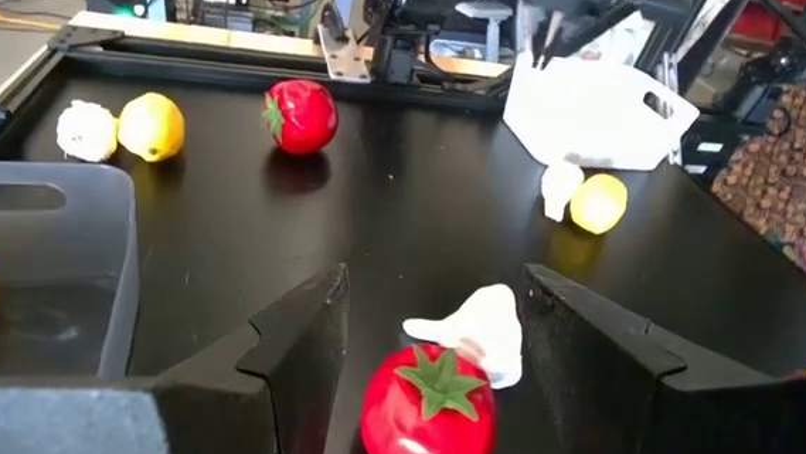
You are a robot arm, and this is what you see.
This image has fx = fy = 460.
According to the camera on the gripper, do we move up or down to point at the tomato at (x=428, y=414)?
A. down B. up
A.
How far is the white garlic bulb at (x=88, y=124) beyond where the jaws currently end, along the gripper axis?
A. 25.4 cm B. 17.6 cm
A.
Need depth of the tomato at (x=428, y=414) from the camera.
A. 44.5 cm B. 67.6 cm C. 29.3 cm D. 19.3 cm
D.
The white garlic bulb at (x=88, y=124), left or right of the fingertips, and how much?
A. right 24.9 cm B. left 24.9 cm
B.
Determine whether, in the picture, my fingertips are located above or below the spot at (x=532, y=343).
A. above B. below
A.
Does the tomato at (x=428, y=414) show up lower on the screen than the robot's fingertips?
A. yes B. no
A.
